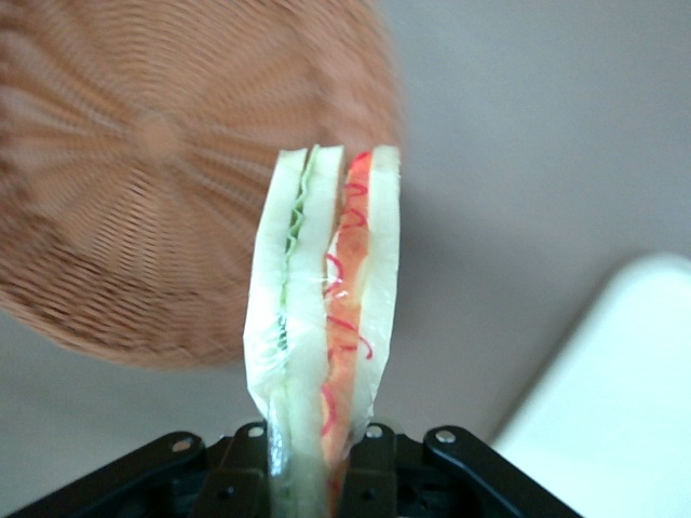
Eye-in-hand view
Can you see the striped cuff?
no
